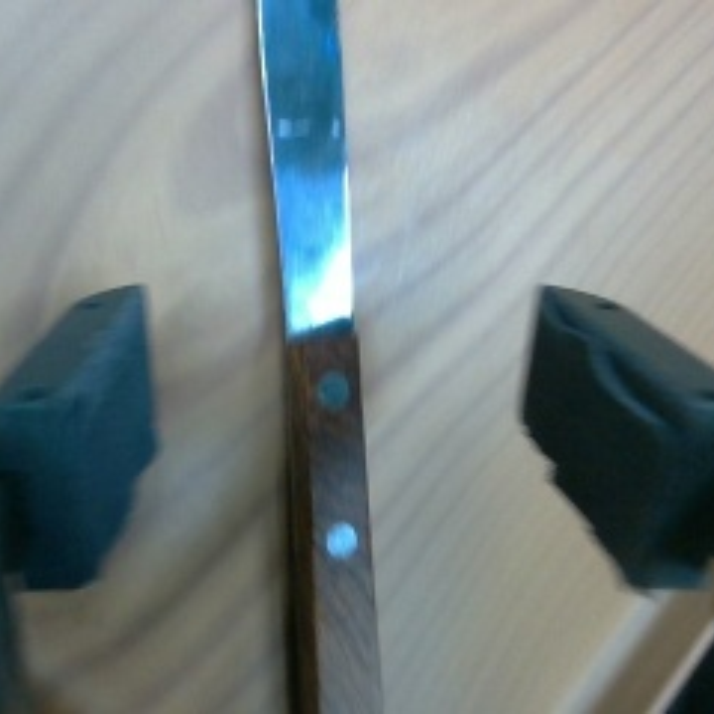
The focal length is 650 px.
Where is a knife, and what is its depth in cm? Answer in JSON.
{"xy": [334, 682], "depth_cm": 10.8}
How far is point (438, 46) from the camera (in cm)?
12.9
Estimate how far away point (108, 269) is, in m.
0.112
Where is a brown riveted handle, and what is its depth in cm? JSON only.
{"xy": [331, 551], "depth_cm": 10.6}
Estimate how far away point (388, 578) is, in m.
0.131
